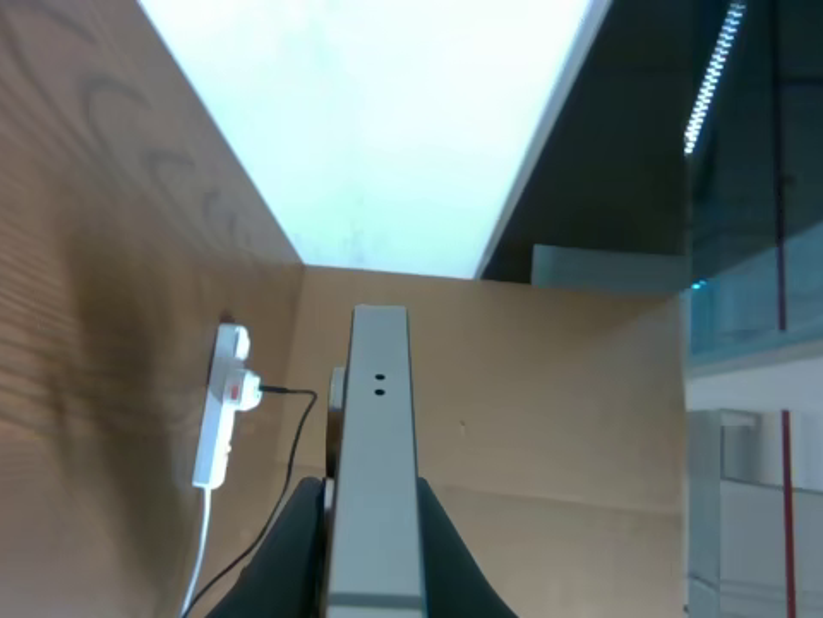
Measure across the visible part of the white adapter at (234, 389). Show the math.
Real size ≈ 21.1 cm
Endpoints: (217, 488), (245, 326)
Apparent size = √((245 − 217)² + (488 − 326)²) = 164 px
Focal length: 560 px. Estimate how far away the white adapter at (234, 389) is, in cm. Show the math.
Depth = focal length × real size ÷ apparent size = 560 × 21.1 ÷ 164 = 72.0 cm
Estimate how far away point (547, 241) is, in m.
1.110
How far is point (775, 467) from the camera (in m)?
2.689
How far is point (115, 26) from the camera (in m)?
0.423
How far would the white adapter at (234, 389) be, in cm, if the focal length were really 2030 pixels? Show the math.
Depth = focal length × real size ÷ apparent size = 2030 × 21.1 ÷ 164 = 261.2 cm
